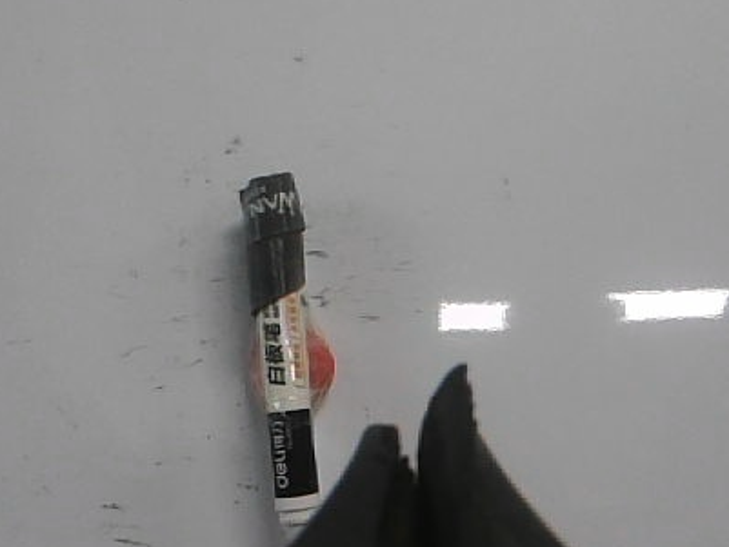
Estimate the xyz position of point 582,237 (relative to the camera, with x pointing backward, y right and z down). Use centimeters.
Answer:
(-33.2, 8.2, -1.4)

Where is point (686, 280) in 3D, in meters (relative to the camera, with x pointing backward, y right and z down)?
(-0.328, 0.121, 0.003)

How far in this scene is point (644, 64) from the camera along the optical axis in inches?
13.41

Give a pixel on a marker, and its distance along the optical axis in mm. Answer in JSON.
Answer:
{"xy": [277, 360], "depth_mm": 301}

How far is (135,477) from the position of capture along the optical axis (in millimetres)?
323

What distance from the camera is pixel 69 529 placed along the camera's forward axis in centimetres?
32.0

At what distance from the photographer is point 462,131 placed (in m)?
0.339

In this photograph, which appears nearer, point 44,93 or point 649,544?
point 649,544

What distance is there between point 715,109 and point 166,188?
0.211 meters

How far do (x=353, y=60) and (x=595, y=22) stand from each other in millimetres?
95

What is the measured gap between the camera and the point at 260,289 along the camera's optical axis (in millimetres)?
304

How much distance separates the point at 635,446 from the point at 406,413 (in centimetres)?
8.4

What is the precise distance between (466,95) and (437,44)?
23 millimetres

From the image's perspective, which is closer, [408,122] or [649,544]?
[649,544]

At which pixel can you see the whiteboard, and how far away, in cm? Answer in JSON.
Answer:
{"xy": [715, 68], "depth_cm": 33.9}

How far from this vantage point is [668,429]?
0.320 m

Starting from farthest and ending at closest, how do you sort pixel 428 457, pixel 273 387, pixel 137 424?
pixel 137 424 > pixel 273 387 > pixel 428 457

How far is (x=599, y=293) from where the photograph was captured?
1.079 ft

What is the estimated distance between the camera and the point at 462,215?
335mm
